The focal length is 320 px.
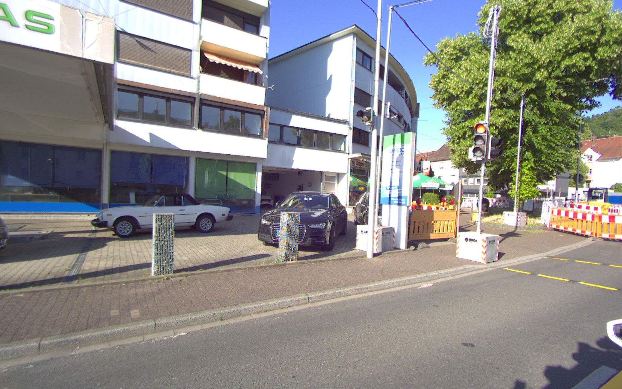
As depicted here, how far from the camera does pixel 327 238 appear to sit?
310 inches

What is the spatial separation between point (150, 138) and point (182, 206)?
6.28m

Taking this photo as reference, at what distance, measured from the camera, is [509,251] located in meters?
9.13

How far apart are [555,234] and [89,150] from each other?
65.8ft

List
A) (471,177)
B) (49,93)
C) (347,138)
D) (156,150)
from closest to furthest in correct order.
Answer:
1. (49,93)
2. (156,150)
3. (347,138)
4. (471,177)

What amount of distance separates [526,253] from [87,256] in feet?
35.3

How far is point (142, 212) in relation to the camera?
947 centimetres

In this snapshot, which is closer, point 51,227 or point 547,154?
point 51,227

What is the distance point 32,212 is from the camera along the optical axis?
12672mm

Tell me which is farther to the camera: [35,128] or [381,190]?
[35,128]

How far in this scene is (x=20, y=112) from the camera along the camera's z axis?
1227cm

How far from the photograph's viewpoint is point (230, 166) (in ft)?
57.4

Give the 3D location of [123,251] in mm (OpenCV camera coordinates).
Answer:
(-4152, 1149, 6986)

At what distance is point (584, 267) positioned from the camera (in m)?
7.16

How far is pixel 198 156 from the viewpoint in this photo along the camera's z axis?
16.5m

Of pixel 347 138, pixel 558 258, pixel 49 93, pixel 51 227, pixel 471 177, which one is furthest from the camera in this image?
pixel 471 177

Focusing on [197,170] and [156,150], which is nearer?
[156,150]

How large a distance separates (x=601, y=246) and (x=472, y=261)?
21.1ft

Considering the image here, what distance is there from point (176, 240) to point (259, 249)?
258cm

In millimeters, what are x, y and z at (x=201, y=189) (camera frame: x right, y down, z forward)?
(-5842, -383, 16690)

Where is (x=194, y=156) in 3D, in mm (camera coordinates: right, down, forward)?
(-6130, -2004, 16400)

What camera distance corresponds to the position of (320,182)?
69.8 ft

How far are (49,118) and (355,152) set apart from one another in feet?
51.4
